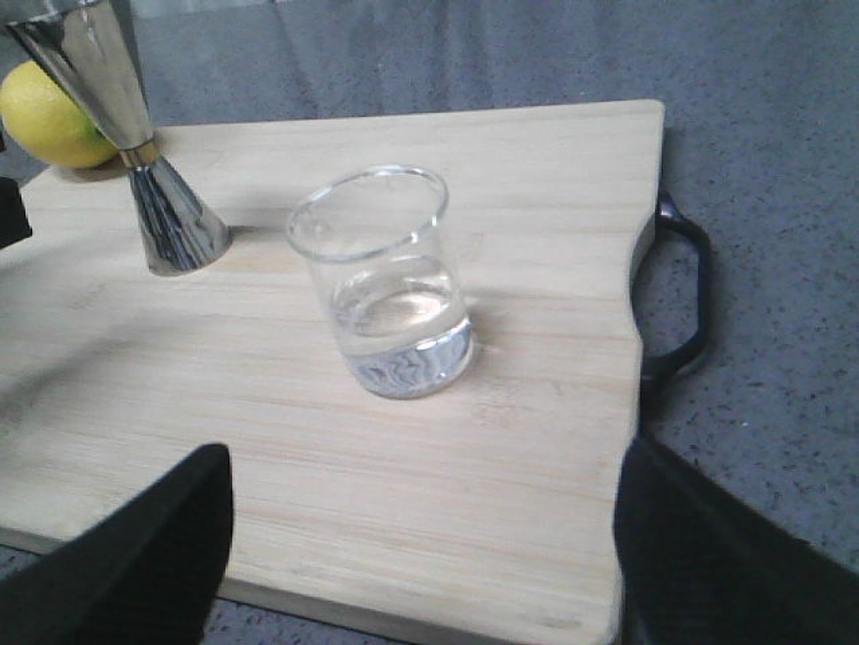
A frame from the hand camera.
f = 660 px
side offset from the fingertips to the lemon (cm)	left: 21.0
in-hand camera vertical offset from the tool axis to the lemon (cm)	up: 4.0
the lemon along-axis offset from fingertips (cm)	28.0
